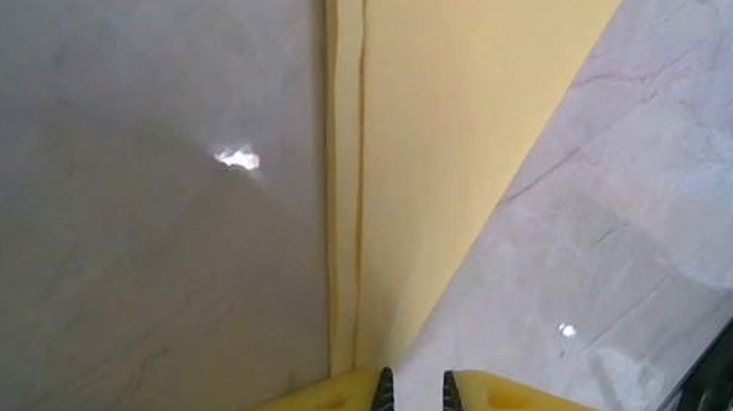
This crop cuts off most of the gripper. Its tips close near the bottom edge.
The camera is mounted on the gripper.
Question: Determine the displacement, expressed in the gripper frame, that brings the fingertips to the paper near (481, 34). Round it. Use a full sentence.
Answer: Using the gripper's own axes, the move from the fingertips to the paper near (481, 34) is 0 inches to the right, 2 inches up and 1 inch forward.

